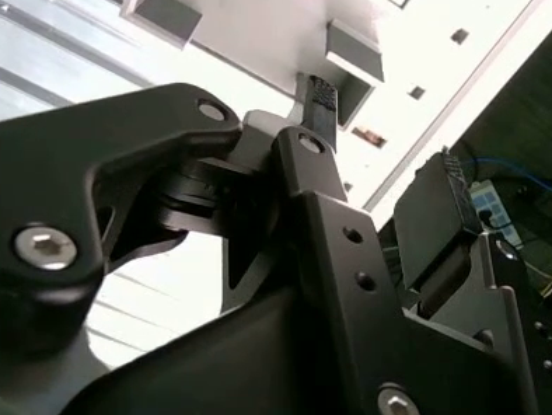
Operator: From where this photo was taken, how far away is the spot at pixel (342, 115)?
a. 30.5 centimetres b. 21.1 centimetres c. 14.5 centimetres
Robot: a
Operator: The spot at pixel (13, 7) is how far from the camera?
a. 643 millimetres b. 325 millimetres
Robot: b
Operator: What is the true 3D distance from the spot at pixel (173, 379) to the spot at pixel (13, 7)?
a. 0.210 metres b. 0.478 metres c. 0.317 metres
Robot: c
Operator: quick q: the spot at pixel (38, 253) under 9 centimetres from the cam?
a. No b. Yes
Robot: b
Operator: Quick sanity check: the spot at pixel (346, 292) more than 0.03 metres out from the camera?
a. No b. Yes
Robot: b
